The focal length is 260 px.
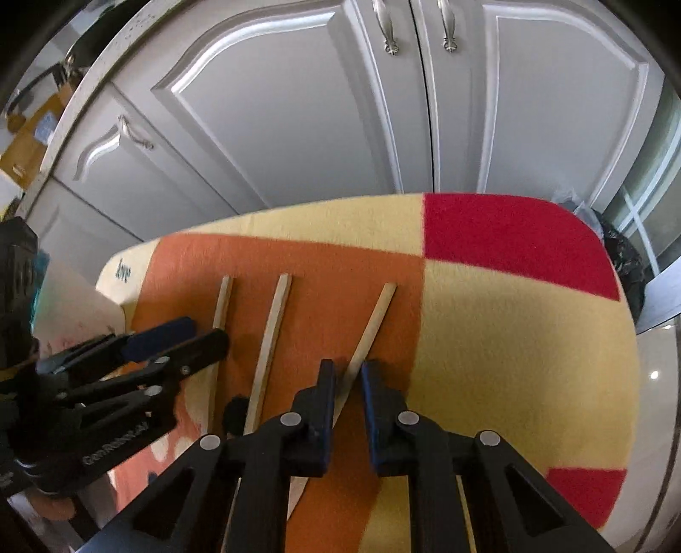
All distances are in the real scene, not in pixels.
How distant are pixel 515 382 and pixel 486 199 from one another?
0.107 meters

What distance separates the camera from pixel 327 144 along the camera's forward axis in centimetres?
37.8

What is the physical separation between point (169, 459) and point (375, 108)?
0.467 m

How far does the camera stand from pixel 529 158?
0.317 m

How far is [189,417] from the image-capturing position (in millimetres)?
148

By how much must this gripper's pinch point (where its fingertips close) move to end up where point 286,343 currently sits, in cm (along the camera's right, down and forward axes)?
(-3.3, -1.3, 1.4)

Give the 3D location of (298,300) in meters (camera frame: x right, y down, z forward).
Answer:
(-0.026, -0.001, 0.150)

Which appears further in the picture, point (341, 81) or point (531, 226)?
point (341, 81)

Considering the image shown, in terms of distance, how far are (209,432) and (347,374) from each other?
0.333 feet

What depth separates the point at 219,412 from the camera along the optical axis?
14.2 centimetres

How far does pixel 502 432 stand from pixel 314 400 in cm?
9.0

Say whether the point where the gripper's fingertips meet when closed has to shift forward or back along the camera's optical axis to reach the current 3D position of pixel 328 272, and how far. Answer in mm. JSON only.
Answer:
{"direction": "forward", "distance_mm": 21}

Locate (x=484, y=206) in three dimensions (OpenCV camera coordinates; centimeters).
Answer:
(8.6, -5.8, 13.5)

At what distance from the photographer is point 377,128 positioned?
1.103 feet

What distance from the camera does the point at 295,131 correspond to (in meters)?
0.351

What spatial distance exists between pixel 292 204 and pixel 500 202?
0.483 metres

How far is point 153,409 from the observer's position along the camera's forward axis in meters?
0.074

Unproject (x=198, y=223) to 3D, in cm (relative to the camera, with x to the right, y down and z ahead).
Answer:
(-39.3, -21.4, 61.3)

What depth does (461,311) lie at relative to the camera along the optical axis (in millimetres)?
121

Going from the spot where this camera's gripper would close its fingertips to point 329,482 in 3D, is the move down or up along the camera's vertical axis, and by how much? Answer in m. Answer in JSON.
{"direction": "down", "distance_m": 0.056}

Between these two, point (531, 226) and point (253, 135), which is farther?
point (253, 135)

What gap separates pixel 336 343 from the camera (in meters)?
0.135

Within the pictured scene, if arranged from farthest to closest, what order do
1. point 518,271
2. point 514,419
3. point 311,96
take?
point 311,96 → point 518,271 → point 514,419

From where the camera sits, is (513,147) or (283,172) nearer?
(513,147)

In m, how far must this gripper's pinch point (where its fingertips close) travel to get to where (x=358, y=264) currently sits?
0.060

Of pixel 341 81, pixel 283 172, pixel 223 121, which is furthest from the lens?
pixel 283 172

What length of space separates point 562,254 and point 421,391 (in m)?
0.115
